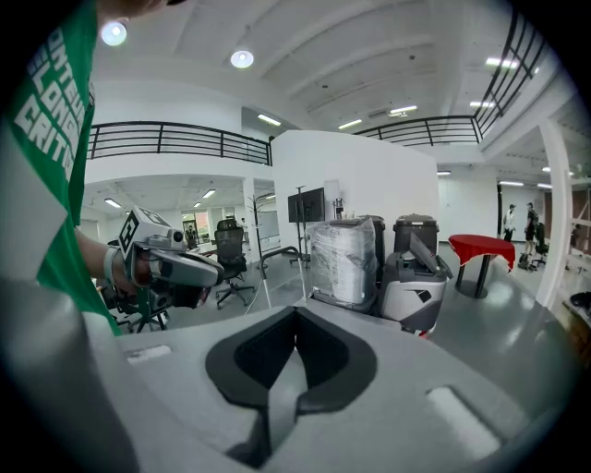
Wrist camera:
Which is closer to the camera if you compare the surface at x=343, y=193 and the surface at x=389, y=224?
surface at x=389, y=224

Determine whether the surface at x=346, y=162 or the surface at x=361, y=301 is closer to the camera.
surface at x=361, y=301

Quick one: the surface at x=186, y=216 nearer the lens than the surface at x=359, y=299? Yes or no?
no

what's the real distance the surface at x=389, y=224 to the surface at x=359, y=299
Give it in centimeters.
174

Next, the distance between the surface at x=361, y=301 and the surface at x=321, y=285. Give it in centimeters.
46

